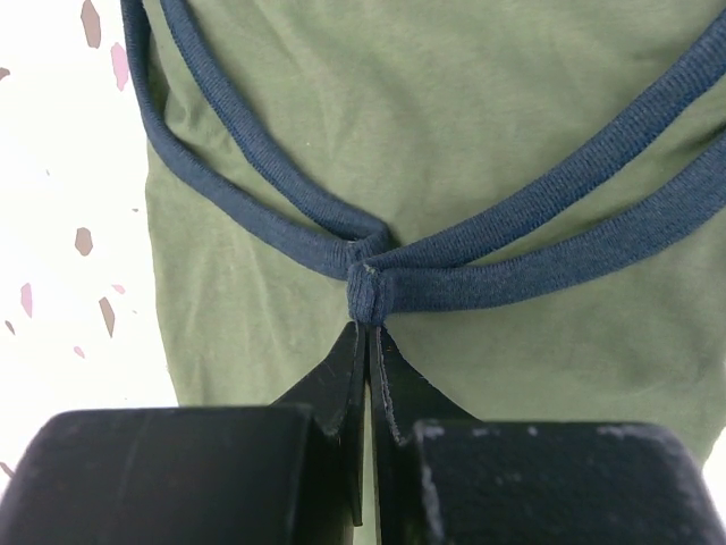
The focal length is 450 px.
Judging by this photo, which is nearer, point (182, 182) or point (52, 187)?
point (182, 182)

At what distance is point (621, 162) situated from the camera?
13.6 centimetres

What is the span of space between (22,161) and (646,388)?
32.7 centimetres

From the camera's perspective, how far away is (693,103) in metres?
0.13

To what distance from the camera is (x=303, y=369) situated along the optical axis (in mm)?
211

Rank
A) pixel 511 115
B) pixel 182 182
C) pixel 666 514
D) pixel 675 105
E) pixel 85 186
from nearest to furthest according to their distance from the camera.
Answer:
1. pixel 666 514
2. pixel 675 105
3. pixel 511 115
4. pixel 182 182
5. pixel 85 186

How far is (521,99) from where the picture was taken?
5.73 inches

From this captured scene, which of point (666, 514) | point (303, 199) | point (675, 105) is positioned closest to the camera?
point (666, 514)

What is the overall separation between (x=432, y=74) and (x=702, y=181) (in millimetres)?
90

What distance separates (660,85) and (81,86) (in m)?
0.25

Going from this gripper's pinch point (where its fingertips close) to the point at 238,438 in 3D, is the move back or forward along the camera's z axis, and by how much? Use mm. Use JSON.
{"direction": "back", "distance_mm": 117}

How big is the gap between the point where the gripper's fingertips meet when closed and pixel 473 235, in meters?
0.05

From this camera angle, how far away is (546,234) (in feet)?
0.50

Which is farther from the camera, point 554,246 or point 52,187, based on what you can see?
point 52,187

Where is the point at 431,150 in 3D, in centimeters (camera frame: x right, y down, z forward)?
(2.1, -4.7, 16.1)

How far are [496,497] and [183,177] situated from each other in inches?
7.87

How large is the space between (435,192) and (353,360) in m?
0.08

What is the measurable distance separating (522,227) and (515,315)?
3.4cm

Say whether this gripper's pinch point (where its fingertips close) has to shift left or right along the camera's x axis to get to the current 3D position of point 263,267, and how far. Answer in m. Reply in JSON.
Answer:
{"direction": "left", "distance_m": 0.047}

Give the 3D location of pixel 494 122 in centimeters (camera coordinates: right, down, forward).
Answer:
(4.1, -5.3, 15.0)

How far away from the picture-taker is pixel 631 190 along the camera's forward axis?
0.14 m

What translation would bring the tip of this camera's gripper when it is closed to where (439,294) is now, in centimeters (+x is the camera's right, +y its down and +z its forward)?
(2.5, -1.3, 1.0)

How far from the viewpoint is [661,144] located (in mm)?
134

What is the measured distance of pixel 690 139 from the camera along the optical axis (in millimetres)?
131

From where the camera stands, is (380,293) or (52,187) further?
(52,187)

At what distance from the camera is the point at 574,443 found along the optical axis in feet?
0.10

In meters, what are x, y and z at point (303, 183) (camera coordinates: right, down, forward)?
(-0.027, -0.038, 0.178)
